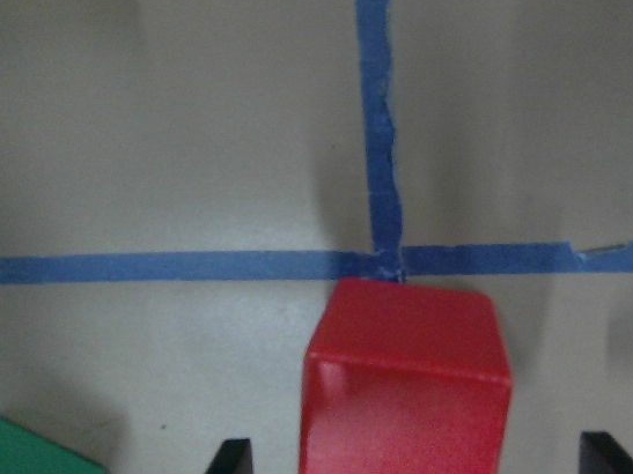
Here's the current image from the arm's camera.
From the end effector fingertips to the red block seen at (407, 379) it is 4.9 centimeters.
